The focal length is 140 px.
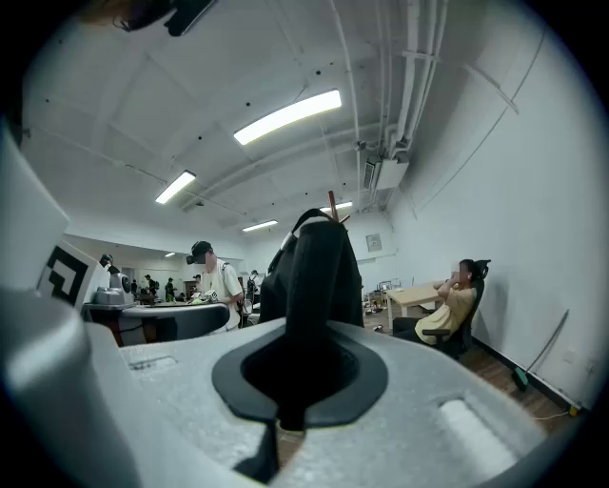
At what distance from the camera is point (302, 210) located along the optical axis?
15.292 feet

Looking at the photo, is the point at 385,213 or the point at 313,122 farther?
the point at 385,213

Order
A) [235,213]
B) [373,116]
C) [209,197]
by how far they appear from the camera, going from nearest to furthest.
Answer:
1. [373,116]
2. [209,197]
3. [235,213]

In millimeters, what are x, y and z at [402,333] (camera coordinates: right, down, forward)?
(990, 912, 1191)

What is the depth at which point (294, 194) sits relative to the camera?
13.005 feet

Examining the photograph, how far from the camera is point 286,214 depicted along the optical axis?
4.94 metres

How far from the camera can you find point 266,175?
2817mm

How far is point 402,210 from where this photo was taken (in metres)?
3.31

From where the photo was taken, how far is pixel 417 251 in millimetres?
2887

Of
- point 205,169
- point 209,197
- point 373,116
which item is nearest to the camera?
point 373,116

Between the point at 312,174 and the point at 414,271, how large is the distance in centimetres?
347.9

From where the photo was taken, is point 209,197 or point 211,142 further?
point 209,197

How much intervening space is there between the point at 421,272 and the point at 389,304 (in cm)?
129.6

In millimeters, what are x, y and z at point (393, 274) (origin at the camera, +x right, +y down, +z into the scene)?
(2834, 985, 4279)

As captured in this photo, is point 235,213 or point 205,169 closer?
point 205,169

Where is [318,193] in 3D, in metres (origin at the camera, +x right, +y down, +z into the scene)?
(0.316, -1.482, 4.028)

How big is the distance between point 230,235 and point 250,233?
82.0cm

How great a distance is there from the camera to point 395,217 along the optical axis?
12.979ft

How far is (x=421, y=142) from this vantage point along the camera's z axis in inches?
68.67

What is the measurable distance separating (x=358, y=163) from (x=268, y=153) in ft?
5.50

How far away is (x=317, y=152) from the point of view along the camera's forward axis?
2406 mm

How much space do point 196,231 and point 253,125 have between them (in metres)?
4.09

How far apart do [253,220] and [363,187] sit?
147.94 inches
